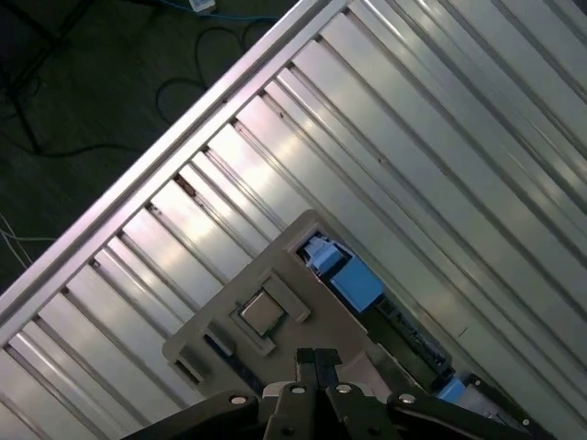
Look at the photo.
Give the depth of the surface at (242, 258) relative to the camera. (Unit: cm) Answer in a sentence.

The surface at (242, 258) has a depth from the camera of 36.4 centimetres.

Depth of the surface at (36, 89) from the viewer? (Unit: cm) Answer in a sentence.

Looking through the camera, the surface at (36, 89) is about 116.2 centimetres away.

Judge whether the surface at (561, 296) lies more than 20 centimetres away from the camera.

Yes

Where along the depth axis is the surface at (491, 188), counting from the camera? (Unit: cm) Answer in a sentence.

Looking through the camera, the surface at (491, 188) is about 37.2 centimetres away.

